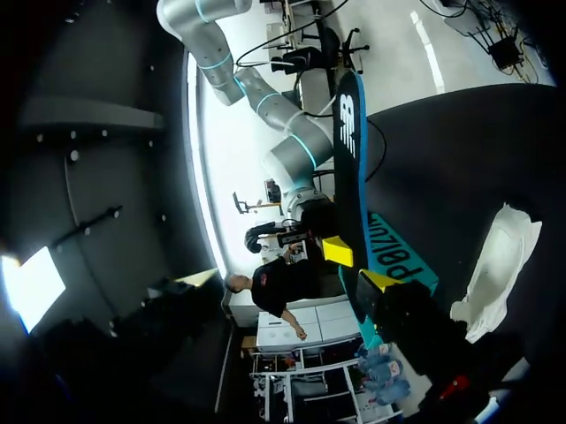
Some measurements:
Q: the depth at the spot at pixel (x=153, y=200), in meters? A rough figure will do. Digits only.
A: 2.5
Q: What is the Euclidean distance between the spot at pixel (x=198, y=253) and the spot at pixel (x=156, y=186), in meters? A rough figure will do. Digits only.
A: 1.5
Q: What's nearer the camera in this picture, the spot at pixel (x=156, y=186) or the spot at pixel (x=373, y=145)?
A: spot at pixel (x=373, y=145)
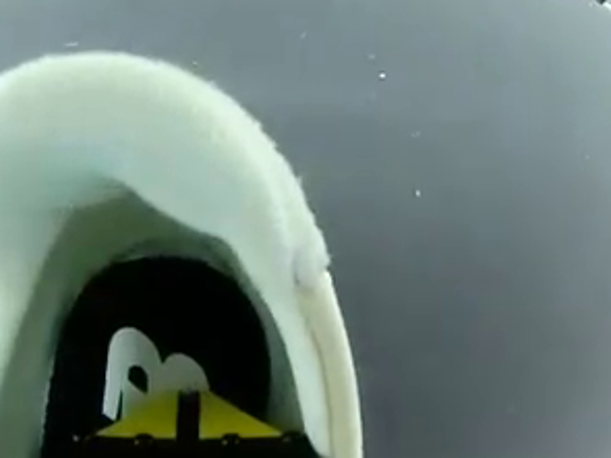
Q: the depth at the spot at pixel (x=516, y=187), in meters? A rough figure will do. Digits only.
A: 0.2
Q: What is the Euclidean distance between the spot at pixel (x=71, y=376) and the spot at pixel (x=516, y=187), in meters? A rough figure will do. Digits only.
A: 0.2
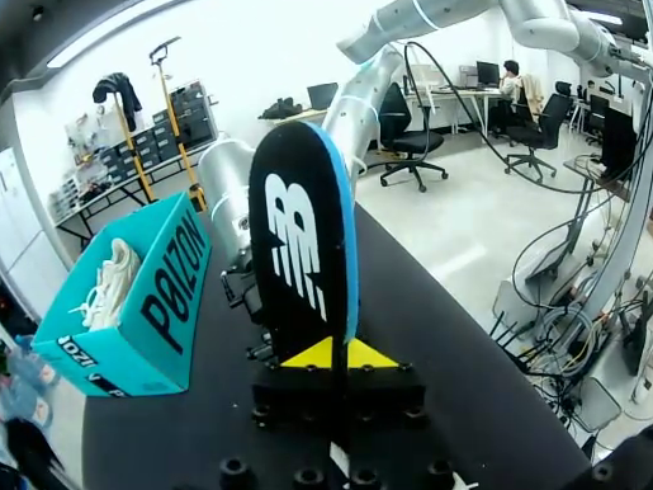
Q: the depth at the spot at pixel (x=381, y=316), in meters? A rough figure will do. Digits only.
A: 0.4
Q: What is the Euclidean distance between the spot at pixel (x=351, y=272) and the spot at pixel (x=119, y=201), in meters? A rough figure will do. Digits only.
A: 3.4
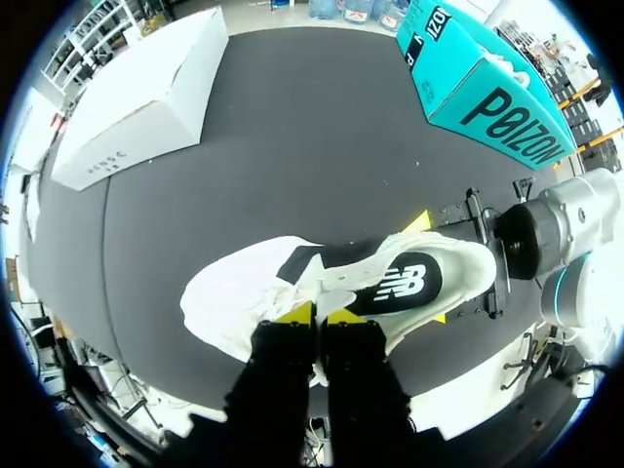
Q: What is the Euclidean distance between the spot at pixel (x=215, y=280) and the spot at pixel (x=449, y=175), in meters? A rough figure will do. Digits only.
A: 0.3
